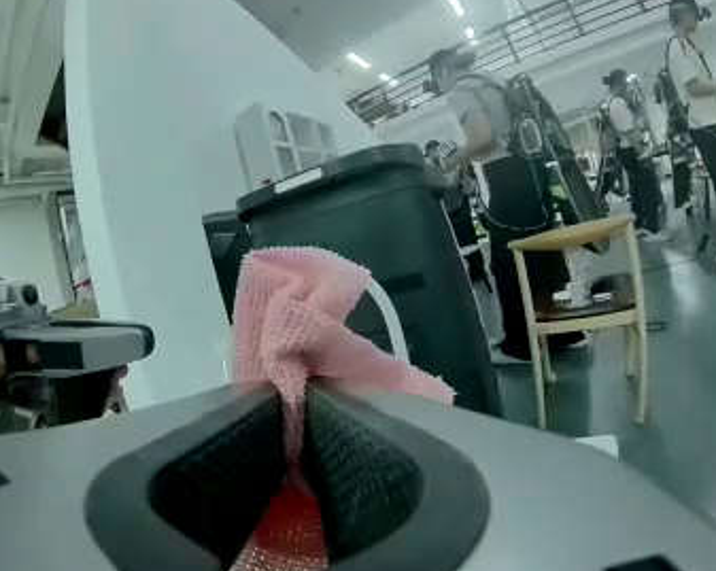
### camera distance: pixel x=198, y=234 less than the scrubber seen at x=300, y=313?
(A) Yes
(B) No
(B)

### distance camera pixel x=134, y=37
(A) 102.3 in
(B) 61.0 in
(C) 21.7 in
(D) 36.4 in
(C)

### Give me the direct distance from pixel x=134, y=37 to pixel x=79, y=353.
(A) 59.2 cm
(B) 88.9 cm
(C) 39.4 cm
(B)

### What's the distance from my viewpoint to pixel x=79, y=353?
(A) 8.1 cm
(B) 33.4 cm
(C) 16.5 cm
(C)

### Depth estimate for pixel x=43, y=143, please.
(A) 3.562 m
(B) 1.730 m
(B)

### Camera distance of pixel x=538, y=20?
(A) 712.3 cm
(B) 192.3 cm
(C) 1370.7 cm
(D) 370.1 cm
(D)

